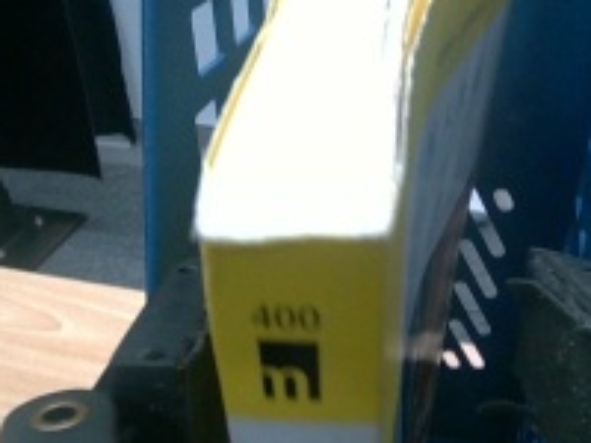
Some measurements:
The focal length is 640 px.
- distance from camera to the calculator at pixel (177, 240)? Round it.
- I can't answer that: there isn't a calculator in the photo.
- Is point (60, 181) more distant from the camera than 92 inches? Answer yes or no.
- no
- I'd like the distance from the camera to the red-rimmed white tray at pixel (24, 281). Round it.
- I can't answer that: there isn't a red-rimmed white tray in the photo.
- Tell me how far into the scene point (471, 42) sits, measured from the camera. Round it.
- 5 inches from the camera.
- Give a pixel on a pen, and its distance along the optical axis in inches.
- No pen in view, so I can't say.
